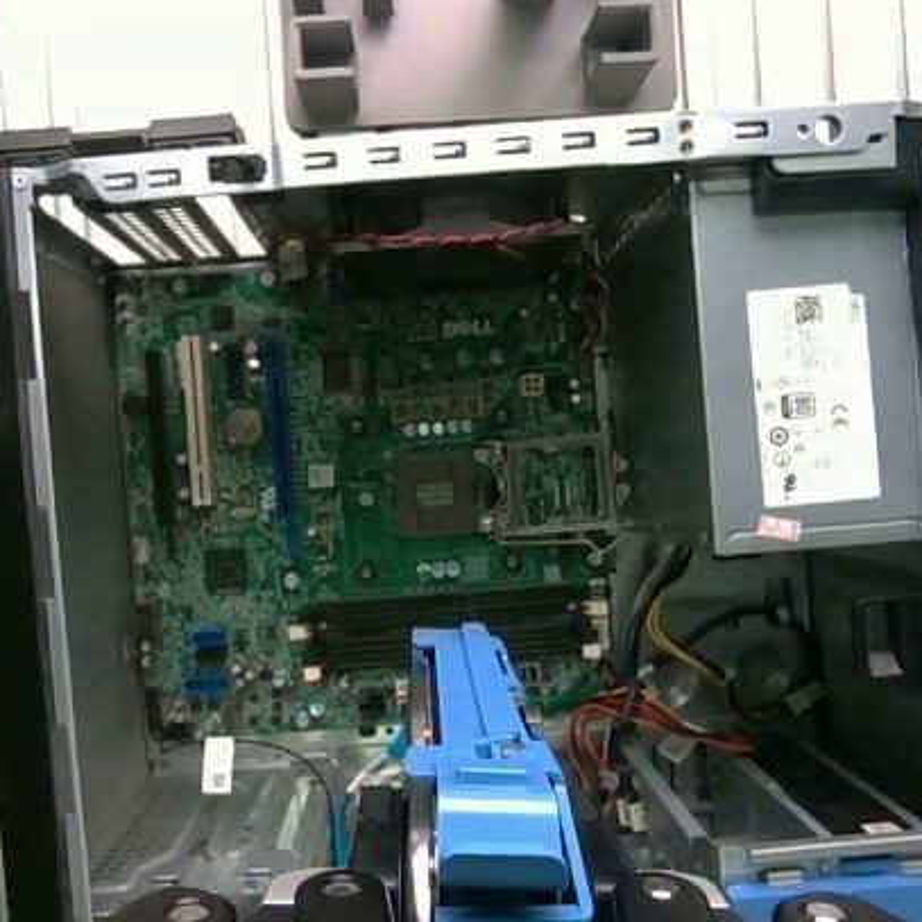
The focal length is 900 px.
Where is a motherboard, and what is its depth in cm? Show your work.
Location: (368, 440)
Endpoints: (129, 511), (619, 476)
Span in pixels = sqrt((619 - 129)^2 + (511 - 476)^2) = 491 px
True span: about 24.7 cm
Depth = focal length * true span / span in pixels = 900 * 24.7 / 491 = 45.3 cm
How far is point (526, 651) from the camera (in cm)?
45.7
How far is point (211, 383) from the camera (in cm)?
45.5
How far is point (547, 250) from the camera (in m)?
0.382
